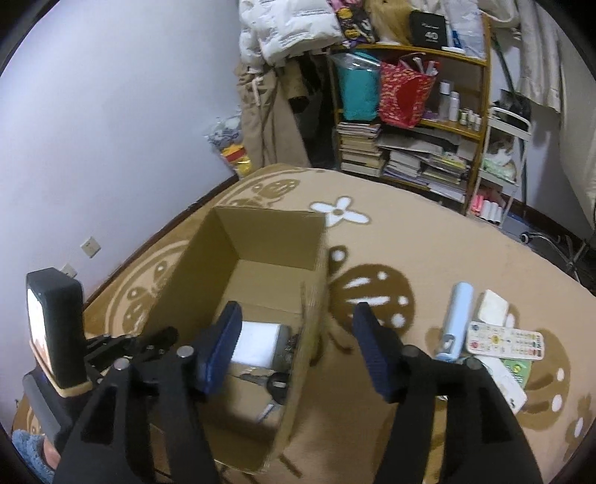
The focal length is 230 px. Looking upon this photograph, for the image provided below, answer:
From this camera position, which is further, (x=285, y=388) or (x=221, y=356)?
(x=285, y=388)

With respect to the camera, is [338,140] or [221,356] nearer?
[221,356]

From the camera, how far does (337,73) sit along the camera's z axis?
2.519 feet

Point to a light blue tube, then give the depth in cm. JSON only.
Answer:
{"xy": [456, 317], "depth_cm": 21.7}

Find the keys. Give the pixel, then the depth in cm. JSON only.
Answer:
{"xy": [276, 384], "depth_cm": 21.0}

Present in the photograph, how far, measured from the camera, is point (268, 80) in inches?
32.15

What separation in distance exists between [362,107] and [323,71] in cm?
33.5

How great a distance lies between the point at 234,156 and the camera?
1.090m

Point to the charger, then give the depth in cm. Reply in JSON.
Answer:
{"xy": [257, 344], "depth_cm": 22.2}

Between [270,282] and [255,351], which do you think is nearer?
[255,351]

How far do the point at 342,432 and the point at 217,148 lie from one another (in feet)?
4.323

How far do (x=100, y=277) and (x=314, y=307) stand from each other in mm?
1257

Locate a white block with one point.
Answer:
(494, 305)

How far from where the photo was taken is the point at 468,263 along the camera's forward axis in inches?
11.10

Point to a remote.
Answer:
[503, 341]

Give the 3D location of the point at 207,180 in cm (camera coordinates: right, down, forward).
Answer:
(-50.6, -38.0, 119.8)

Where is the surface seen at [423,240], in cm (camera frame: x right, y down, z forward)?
(20.1, -1.1, 32.6)

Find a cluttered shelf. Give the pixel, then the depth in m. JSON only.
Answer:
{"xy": [428, 112], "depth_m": 0.719}

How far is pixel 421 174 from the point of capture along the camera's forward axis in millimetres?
921

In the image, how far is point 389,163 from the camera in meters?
0.969

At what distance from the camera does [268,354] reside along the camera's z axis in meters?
0.212

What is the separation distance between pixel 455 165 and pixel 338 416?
3.320 ft

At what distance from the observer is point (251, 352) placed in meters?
0.218
